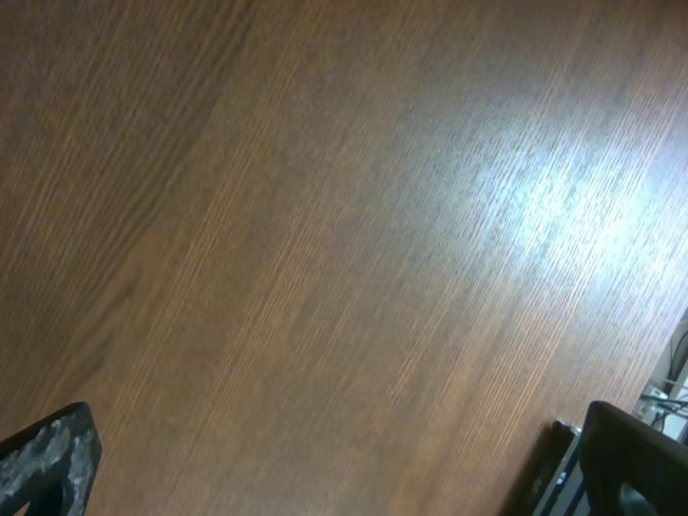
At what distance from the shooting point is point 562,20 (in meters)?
0.30

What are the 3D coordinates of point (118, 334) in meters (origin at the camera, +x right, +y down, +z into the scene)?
(-0.137, 0.047, 0.281)

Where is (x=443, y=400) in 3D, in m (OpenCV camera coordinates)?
(0.071, 0.102, 0.333)

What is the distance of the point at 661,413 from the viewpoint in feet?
4.39

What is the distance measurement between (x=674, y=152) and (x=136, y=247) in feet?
1.23

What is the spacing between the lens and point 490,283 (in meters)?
0.33

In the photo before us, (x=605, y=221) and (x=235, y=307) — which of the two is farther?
(x=605, y=221)

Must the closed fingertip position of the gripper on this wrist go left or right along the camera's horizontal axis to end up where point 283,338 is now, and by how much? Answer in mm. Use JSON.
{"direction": "left", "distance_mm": 39}

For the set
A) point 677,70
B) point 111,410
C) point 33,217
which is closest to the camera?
point 33,217

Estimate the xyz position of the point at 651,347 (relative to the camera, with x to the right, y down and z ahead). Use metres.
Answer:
(0.241, 0.070, 0.362)

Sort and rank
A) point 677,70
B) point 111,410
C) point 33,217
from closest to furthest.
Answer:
1. point 33,217
2. point 111,410
3. point 677,70

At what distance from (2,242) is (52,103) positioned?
8.3cm

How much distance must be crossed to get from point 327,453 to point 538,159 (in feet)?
0.81

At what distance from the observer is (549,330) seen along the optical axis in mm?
341

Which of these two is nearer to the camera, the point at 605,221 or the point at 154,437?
the point at 154,437

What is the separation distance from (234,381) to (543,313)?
223mm

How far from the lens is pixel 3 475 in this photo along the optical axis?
2.67 inches

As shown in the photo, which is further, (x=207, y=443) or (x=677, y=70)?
(x=677, y=70)

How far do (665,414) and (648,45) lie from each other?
54.52 inches

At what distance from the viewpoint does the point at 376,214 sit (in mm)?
300

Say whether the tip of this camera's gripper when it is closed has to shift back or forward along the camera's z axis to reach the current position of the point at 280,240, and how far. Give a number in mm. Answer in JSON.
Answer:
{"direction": "forward", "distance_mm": 196}

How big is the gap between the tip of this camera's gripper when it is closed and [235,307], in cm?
20.8

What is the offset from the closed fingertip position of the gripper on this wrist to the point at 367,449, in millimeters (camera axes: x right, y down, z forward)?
(17, 100, 232)

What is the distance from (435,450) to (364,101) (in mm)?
249

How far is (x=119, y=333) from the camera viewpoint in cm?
28.1

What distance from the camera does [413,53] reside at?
0.29m

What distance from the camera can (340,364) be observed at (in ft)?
1.02
